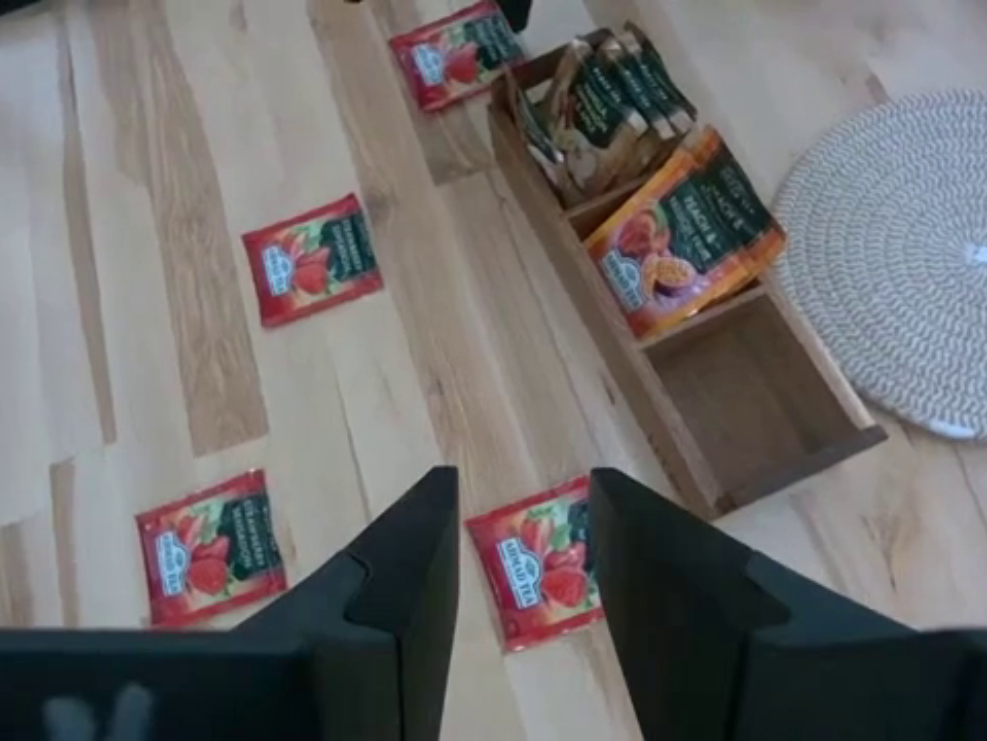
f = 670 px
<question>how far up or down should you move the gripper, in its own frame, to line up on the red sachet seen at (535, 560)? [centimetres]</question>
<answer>14.2 centimeters down</answer>
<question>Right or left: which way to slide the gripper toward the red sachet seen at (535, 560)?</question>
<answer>right</answer>
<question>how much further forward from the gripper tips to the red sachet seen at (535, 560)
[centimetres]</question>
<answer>17.6 centimeters</answer>
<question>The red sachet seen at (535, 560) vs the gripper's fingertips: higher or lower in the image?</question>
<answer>lower</answer>
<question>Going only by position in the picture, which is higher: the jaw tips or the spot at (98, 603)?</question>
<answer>the jaw tips</answer>
